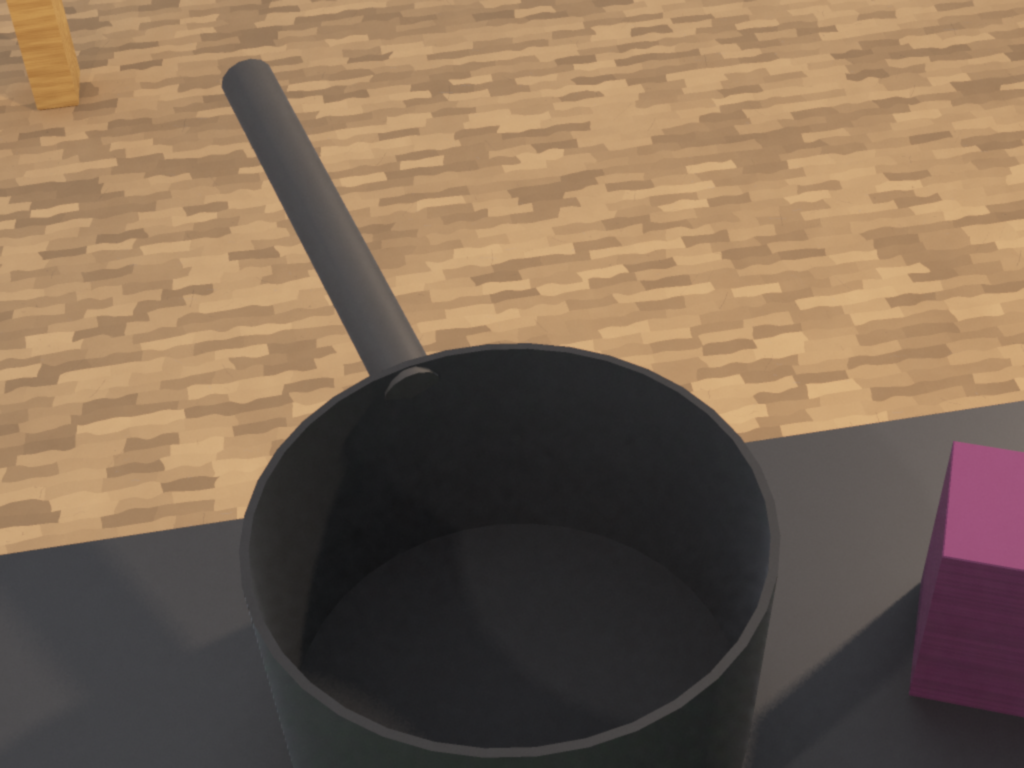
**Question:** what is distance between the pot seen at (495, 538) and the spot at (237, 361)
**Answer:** About 132 centimetres

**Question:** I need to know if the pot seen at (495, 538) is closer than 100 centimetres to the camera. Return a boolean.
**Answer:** True

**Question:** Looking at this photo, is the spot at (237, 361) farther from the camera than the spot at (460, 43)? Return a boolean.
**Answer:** False

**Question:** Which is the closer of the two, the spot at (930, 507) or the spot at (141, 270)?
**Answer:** The spot at (930, 507)

